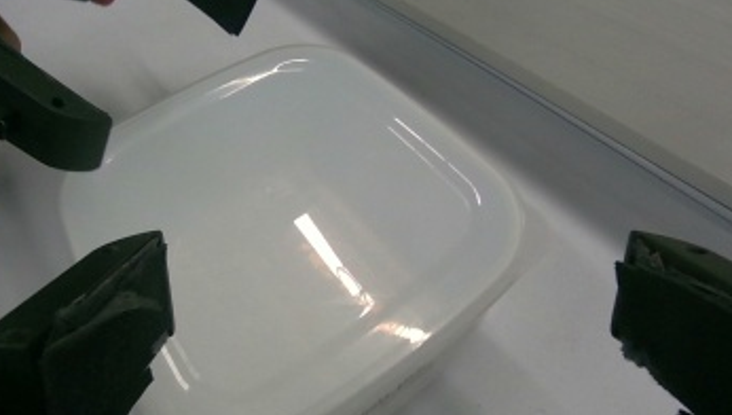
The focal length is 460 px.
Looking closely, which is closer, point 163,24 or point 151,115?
point 151,115

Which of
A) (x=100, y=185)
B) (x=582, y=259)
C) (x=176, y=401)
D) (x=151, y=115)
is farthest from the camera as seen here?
(x=151, y=115)

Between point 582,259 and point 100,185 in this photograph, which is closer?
point 582,259

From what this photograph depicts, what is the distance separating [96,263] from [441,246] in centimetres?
14.4

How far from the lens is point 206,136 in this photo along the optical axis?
242 mm

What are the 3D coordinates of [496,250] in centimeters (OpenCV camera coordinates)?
(5.4, 1.8, 19.1)

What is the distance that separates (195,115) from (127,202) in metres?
0.063

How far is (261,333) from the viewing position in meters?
0.176

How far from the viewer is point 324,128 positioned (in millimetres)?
240

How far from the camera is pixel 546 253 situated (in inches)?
7.46

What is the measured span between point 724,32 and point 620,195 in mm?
115

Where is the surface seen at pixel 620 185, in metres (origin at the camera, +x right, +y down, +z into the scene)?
(0.113, -0.010, 0.207)

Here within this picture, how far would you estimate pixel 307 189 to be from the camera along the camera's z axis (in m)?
0.217

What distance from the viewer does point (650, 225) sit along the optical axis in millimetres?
194

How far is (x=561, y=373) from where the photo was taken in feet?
0.527

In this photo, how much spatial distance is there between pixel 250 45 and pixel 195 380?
0.673 ft

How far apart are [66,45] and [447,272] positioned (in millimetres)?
290

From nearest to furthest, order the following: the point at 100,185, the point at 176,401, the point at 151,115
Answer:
the point at 176,401 → the point at 100,185 → the point at 151,115

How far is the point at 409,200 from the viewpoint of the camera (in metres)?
0.210

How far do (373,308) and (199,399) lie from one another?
7.2 cm

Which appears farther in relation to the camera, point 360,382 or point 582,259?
point 582,259

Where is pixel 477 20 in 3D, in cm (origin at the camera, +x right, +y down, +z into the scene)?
(6.1, -10.3, 25.9)

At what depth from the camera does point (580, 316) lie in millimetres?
173
